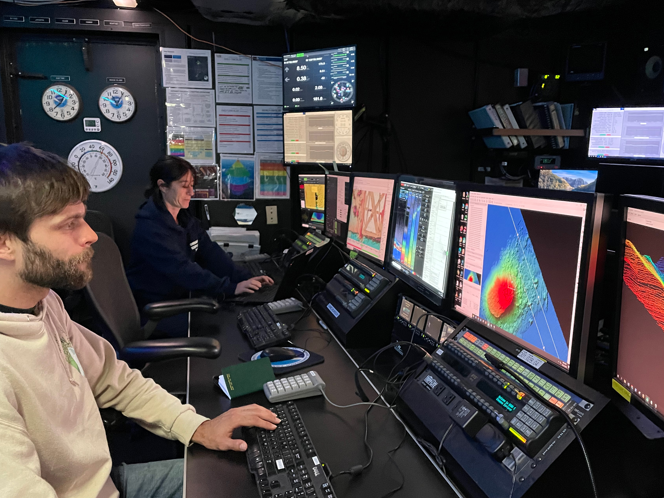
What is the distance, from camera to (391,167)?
159 inches

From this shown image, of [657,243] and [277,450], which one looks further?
[277,450]

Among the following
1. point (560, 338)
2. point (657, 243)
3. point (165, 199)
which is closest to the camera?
point (657, 243)

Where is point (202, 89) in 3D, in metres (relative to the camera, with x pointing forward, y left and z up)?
(3.66, 0.99, 1.21)

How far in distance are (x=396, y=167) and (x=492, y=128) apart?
80 centimetres

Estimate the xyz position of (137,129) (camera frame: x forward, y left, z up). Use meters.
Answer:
(3.67, 1.49, 0.91)

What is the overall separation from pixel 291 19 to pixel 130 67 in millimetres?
1292

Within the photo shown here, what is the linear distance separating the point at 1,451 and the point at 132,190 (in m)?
3.18

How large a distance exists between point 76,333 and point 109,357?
141 millimetres

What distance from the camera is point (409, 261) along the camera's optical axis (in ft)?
5.30

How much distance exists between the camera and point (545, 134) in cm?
396

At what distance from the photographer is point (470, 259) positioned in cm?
125

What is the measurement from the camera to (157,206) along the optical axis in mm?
2663

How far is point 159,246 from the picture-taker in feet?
8.46

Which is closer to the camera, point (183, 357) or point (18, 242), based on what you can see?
point (18, 242)

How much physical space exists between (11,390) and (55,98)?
330cm

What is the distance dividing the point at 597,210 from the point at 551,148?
3765 millimetres

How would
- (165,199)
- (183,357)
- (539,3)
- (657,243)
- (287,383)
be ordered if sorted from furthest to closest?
(539,3) > (165,199) > (183,357) > (287,383) > (657,243)

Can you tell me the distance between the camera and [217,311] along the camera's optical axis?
2.30 meters

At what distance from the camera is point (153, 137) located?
3707 millimetres

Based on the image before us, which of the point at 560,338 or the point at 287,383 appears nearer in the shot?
the point at 560,338

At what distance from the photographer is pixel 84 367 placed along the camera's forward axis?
52.3 inches

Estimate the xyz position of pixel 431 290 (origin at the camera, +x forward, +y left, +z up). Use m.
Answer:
(1.43, -0.30, -0.12)
